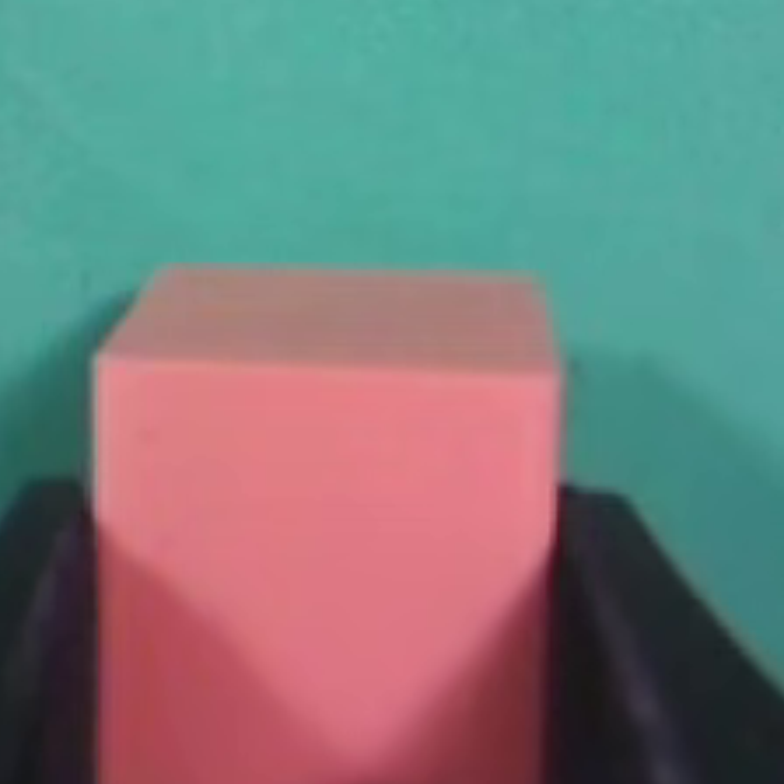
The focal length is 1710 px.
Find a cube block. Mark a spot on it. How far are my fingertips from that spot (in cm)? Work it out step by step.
Where the fingertips would meet: at (313, 503), depth ~ 12.1 cm
Cube block: at (327, 442), depth ~ 11.0 cm
Ahead = object depth - fingertip depth = 11.0 - 12.1 = -1.1 cm
Right of the fingertips ~ 0.1 cm
Down from the fingertips ~ -0.6 cm
Total distance = sqrt(ahead**2 + right**2 + down**2) = sqrt((-1.1)**2 + 0.1**2 + (-0.6)**2) = 1.3 cm
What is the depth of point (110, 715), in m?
0.089
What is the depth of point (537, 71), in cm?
15.4
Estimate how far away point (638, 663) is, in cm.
9.2
